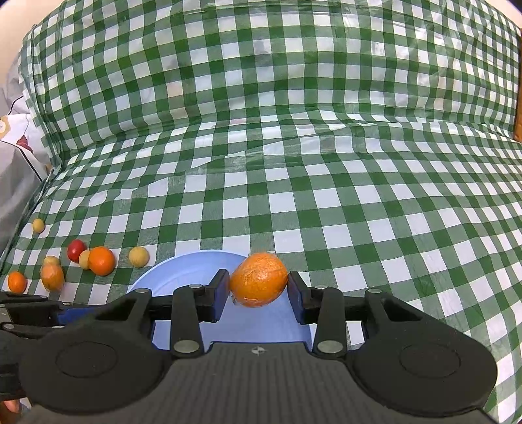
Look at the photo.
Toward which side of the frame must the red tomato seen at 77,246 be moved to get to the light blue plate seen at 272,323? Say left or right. Right.
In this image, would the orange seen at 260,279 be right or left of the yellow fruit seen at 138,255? Right.
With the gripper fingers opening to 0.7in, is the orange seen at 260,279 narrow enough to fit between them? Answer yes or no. No.
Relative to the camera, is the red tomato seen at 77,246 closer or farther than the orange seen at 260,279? Farther.
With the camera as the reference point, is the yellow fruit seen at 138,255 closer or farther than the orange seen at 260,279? Farther.
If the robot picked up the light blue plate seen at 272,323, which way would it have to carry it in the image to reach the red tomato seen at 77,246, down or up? Up.
